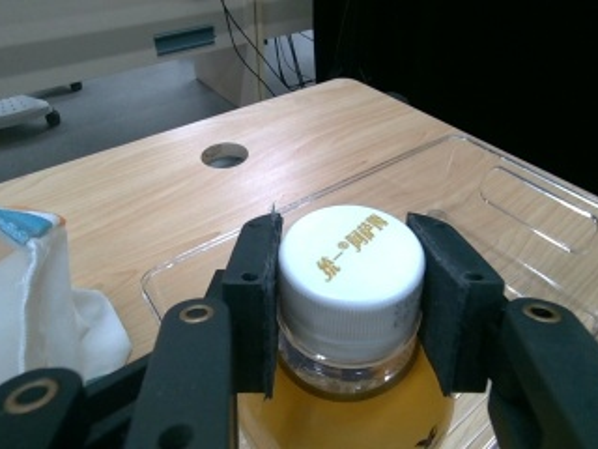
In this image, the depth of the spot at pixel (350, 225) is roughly 0.09 metres.
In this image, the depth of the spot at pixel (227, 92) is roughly 1.85 metres.
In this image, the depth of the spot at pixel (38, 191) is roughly 0.39 metres.
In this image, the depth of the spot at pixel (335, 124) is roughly 0.49 metres.
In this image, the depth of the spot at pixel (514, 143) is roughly 1.20 metres.
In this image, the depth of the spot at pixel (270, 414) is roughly 0.09 metres.
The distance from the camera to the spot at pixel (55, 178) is 0.40 metres.
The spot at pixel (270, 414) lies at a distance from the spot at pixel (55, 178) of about 0.40 metres.
